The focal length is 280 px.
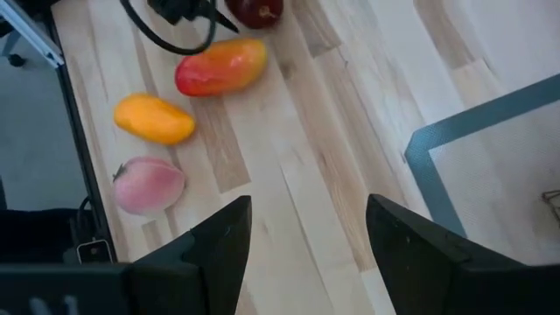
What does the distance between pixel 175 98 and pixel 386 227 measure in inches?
15.32

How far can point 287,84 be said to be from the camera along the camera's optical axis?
37.3 centimetres

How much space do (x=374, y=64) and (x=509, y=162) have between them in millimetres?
185

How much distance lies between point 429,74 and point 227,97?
257 mm

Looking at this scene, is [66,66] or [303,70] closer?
[303,70]

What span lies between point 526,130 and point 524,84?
51 millimetres

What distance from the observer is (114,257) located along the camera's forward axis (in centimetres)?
41.2

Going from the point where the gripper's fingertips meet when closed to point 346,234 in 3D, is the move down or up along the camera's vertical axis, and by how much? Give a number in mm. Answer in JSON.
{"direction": "down", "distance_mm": 72}

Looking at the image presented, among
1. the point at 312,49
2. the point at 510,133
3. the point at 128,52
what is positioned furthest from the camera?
the point at 128,52

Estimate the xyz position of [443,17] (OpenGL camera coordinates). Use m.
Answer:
(0.194, 0.167, -0.331)

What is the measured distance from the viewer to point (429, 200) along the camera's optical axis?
0.32 m

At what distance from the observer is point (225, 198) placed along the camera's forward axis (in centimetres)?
38.2

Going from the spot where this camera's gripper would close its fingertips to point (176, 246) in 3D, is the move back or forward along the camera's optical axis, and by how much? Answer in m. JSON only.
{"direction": "back", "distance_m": 0.045}

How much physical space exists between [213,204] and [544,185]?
1.253 feet

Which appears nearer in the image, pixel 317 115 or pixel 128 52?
pixel 317 115

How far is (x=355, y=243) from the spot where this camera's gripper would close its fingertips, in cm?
25.5

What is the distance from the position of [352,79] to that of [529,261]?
0.900 feet

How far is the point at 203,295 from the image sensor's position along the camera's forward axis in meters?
0.05

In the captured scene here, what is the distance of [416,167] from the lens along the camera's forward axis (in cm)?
32.6

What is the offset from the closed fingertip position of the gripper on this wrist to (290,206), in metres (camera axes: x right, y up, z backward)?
(0.004, -0.041, -0.250)

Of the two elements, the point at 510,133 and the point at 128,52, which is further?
the point at 128,52

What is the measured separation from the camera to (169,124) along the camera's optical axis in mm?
364

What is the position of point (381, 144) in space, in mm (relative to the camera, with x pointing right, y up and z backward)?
(123, 17, -337)

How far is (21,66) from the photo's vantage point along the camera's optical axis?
152.2 cm

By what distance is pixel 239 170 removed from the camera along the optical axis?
14.95 inches

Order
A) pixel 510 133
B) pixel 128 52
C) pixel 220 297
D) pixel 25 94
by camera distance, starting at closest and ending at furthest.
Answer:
pixel 220 297
pixel 510 133
pixel 128 52
pixel 25 94

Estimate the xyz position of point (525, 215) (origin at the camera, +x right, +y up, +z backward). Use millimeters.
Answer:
(260, -60, -296)
